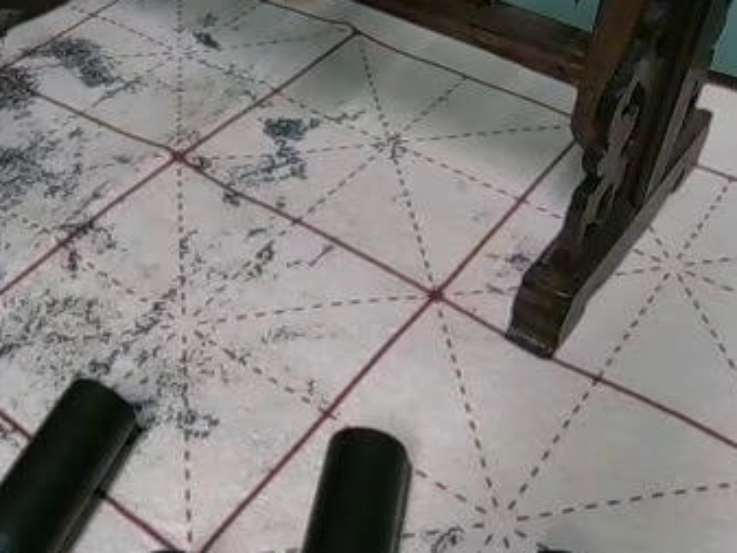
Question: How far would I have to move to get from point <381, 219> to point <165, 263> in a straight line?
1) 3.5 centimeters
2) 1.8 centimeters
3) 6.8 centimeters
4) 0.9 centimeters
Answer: 3

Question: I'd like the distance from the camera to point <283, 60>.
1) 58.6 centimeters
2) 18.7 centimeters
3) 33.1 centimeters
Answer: 3

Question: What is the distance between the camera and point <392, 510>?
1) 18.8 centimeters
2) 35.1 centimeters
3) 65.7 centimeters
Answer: 1

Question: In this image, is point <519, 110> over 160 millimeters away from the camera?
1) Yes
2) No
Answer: 1

